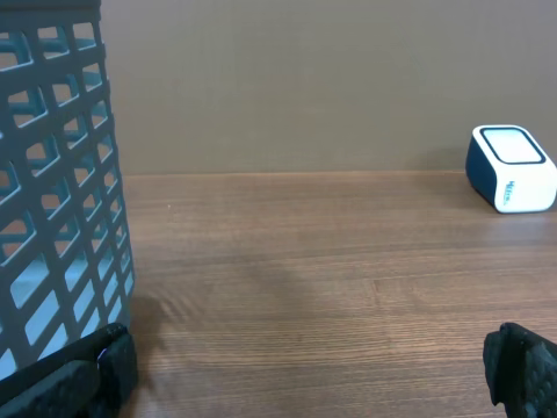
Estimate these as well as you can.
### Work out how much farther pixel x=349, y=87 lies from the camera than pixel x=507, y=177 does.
4.1 inches behind.

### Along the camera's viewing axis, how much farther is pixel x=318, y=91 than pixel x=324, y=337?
Pixel x=318, y=91 is farther by 9.8 inches.

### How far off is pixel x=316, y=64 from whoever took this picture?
About 21.7 inches from the camera.

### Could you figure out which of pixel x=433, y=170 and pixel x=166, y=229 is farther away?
I think pixel x=433, y=170.

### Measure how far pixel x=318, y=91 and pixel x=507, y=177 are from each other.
11.6 inches

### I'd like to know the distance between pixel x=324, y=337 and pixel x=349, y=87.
I get 15.3 inches.

